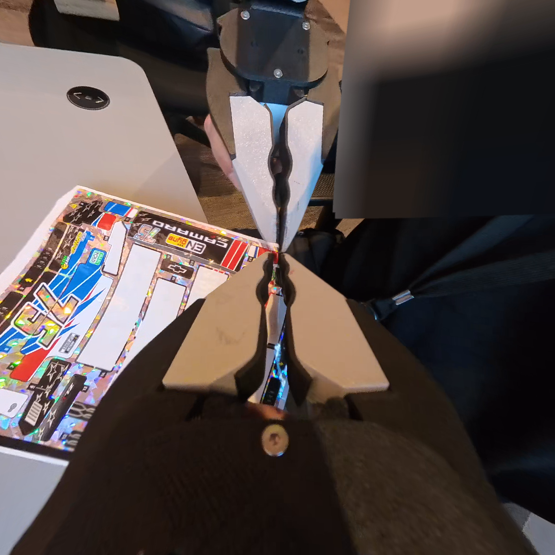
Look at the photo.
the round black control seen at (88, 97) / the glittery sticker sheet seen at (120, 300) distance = 0.225 metres
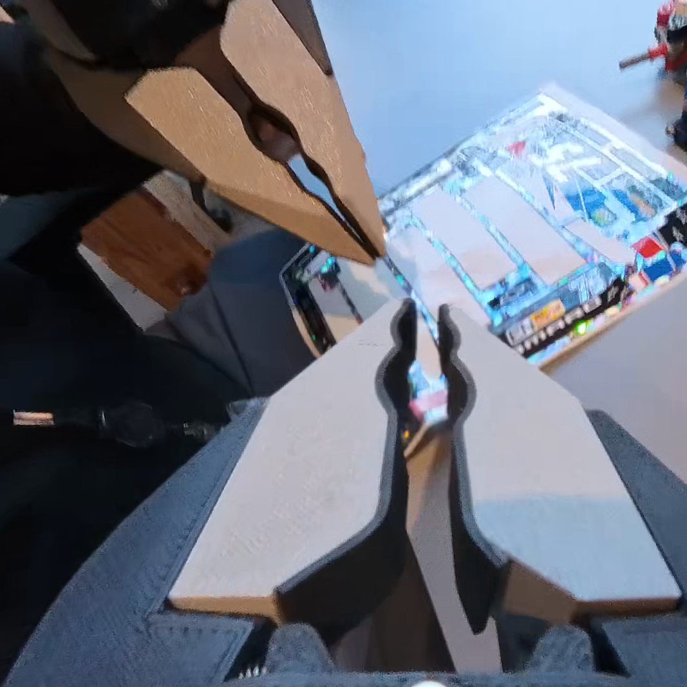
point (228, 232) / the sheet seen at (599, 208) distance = 1.466 metres
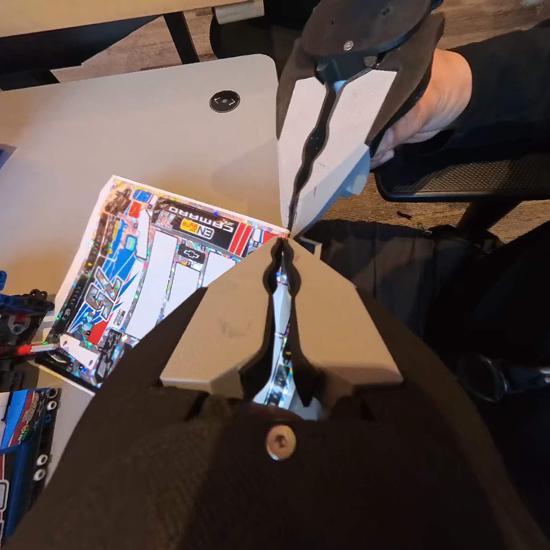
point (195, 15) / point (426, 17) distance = 2.017 metres
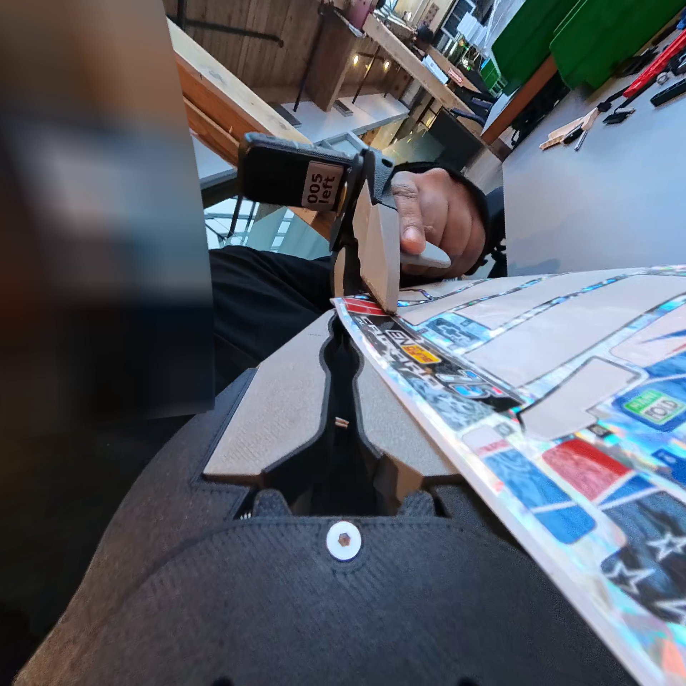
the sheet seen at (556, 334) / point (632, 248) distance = 0.151 metres
